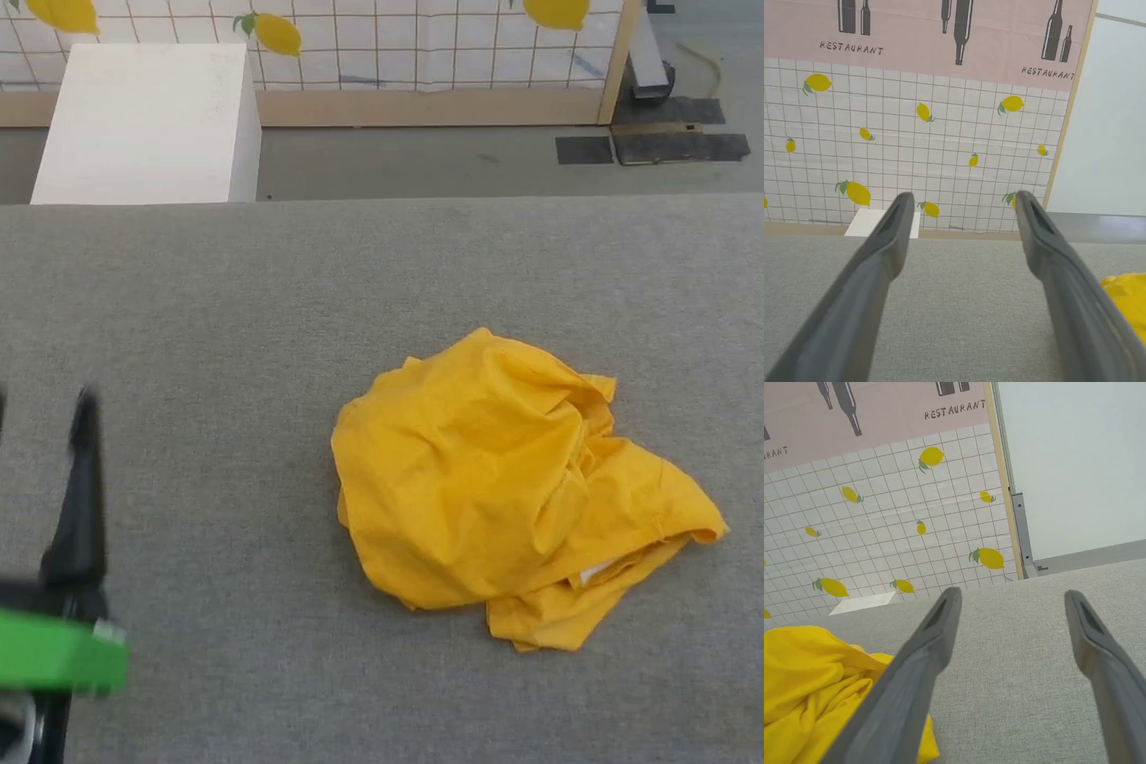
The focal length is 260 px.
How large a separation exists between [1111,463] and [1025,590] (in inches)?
30.74

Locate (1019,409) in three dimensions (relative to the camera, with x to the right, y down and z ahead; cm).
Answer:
(21.1, -53.9, 83.0)

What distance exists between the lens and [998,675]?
24.0cm

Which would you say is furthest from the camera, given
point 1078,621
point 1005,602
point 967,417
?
point 967,417

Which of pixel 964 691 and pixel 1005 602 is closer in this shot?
pixel 964 691

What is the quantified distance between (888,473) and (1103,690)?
2.824ft

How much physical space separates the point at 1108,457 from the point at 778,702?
1.052 m

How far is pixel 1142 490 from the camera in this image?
2.875 ft

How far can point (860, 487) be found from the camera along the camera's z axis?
0.856 meters

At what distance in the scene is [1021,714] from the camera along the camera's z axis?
0.199m

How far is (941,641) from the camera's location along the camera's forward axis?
8.5 cm

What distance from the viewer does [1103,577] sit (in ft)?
1.154

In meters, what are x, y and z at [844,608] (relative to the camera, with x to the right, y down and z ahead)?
(-0.380, 0.124, 1.003)

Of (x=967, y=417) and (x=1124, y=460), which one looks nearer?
(x=967, y=417)

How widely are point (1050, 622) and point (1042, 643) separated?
0.037m

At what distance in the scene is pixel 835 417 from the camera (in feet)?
2.550

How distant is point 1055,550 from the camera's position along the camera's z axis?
103.1 cm

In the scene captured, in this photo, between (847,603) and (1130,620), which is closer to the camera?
(1130,620)

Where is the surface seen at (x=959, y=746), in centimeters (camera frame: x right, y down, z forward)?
(0.3, 12.9, 19.6)

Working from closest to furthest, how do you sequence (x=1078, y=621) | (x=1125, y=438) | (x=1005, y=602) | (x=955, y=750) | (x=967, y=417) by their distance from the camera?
(x=1078, y=621) → (x=955, y=750) → (x=1005, y=602) → (x=967, y=417) → (x=1125, y=438)

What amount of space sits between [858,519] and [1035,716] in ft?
2.774

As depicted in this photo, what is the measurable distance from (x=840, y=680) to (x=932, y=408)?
0.728 metres

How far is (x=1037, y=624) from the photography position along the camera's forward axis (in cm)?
29.0
